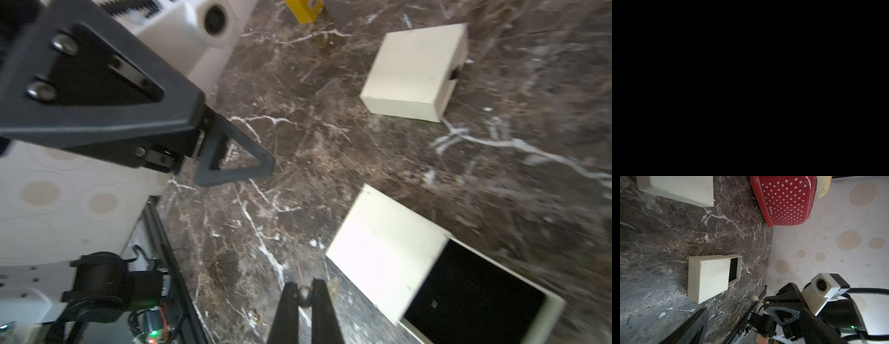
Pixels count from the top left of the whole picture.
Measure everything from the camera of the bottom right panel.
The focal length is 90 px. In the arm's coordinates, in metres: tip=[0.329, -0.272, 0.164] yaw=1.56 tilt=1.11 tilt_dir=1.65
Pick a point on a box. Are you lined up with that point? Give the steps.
Box: pixel (710, 275)
Where the gripper would land if lowered vertically: (671, 275)
Offset right in the image ≈ 0.044 m
Offset up in the image ≈ -0.015 m
Image right, in the arm's axes = (cos(yaw), sin(yaw)) = (cos(1.56), sin(1.56)) = (0.011, 1.000)
Image up, in the arm's axes = (-sin(yaw), cos(yaw)) = (-1.000, 0.011)
Move = offset right · image right + offset up · image up = 0.044 · (0.011, 1.000) + (-0.015) · (-1.000, 0.011) = (0.015, 0.044) m
Target = tip + move = (0.329, -0.272) + (0.015, 0.044) = (0.344, -0.228) m
Length of the move = √(0.015² + 0.044²) = 0.046 m
Lined up (within 0.02 m)? 0.046 ≥ 0.02, so no
